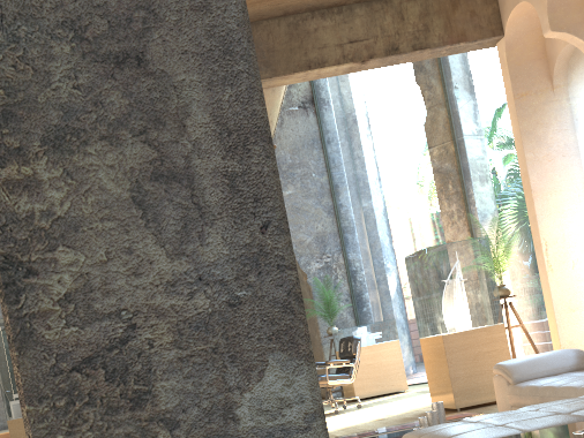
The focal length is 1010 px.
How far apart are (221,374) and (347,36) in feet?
27.9

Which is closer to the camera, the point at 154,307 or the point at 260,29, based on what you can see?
the point at 154,307

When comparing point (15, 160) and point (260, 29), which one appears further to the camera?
point (260, 29)

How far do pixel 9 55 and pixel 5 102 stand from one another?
0.07 m

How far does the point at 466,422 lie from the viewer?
4.67m

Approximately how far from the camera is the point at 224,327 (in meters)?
1.51

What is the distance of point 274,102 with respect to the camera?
14140 mm

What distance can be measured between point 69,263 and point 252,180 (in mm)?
300

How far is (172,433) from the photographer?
4.84ft

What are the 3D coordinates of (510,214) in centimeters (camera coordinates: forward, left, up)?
(2846, -583, 3)

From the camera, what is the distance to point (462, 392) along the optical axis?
9418 mm

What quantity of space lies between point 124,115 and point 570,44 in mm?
8679

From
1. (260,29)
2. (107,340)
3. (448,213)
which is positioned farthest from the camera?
(448,213)

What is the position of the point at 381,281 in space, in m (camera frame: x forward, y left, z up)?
(28.78, -2.48, -1.77)

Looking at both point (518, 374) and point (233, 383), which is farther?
point (518, 374)

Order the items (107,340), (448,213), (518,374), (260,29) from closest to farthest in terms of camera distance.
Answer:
(107,340) → (518,374) → (260,29) → (448,213)

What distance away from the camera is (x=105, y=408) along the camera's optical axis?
147cm

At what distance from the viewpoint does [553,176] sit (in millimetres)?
9918

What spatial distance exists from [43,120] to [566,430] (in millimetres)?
2715

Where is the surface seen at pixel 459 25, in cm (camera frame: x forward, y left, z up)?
(994, -151, 173)

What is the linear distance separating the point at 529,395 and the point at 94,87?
5.17 metres

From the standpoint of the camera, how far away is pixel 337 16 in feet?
32.1

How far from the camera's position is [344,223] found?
2762 centimetres
